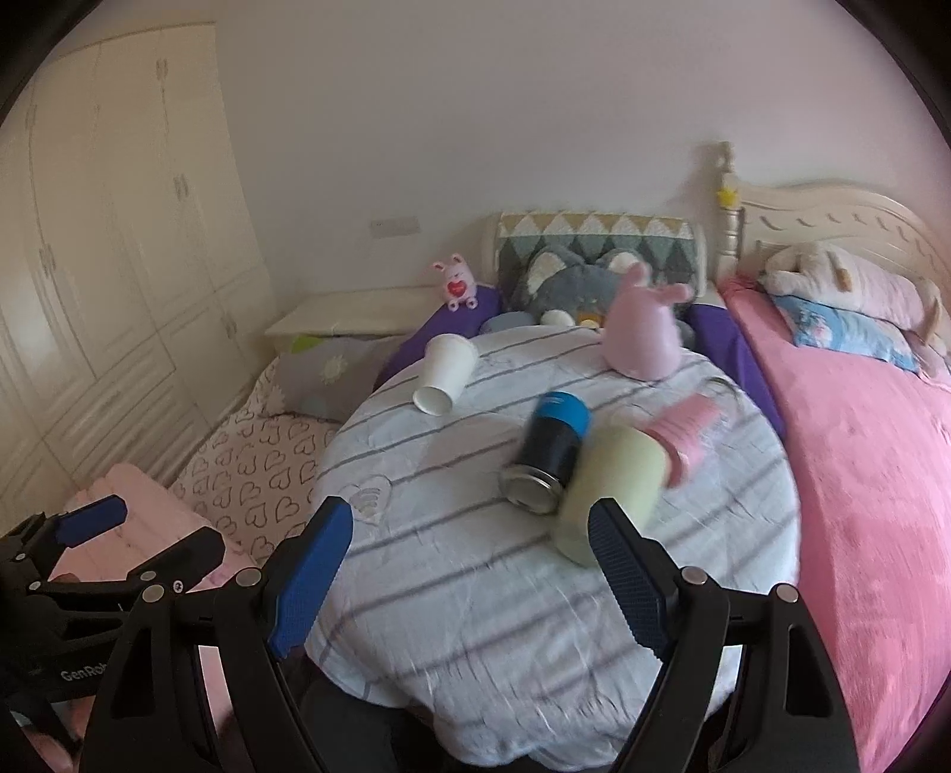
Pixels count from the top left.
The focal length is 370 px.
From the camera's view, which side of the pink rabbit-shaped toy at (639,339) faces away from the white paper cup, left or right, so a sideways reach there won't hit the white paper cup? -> Right
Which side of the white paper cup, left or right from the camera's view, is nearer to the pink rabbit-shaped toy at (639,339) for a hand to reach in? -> Right
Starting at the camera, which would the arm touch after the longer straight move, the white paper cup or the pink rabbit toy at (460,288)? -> The pink rabbit toy
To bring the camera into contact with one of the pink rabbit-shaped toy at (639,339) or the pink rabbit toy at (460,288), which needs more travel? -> The pink rabbit toy
